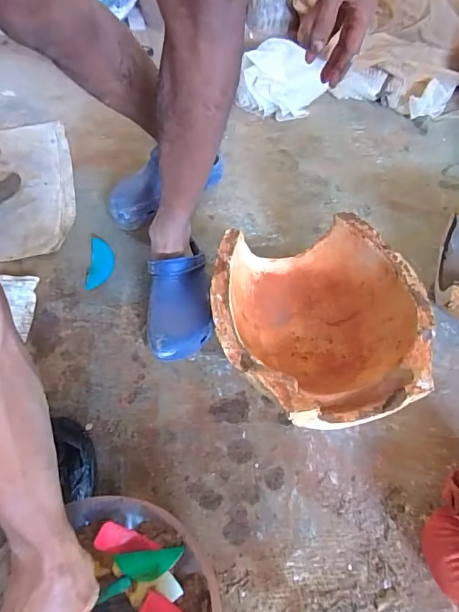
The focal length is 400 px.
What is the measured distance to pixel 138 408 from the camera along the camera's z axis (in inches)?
24.44

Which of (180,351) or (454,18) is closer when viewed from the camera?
(180,351)

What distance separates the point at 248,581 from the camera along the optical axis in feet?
1.555

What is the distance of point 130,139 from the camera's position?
1011 mm

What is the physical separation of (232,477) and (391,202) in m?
0.712

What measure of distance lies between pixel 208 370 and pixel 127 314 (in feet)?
0.611

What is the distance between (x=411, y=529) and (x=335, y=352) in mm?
280

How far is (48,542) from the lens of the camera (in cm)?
33.6

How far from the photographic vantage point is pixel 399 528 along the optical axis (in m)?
0.504

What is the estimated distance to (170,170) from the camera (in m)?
0.577

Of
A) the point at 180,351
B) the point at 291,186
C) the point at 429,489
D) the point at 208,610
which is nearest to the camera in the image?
the point at 208,610

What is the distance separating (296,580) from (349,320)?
39.5cm

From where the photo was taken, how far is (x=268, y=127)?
107.7 centimetres

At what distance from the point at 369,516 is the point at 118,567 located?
1.091ft

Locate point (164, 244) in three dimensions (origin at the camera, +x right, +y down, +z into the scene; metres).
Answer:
(-0.106, -0.098, 0.675)

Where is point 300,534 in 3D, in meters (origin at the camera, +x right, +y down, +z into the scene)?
(0.095, 0.307, 0.503)

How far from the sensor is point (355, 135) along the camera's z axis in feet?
3.570

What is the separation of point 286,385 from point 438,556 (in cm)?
27.5

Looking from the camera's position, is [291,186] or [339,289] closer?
[339,289]

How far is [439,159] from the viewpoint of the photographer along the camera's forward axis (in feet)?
3.309

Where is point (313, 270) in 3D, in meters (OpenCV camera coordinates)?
(0.154, -0.061, 0.722)

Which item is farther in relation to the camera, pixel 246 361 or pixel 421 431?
pixel 421 431

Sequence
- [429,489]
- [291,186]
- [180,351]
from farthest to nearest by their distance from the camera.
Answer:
[291,186], [180,351], [429,489]
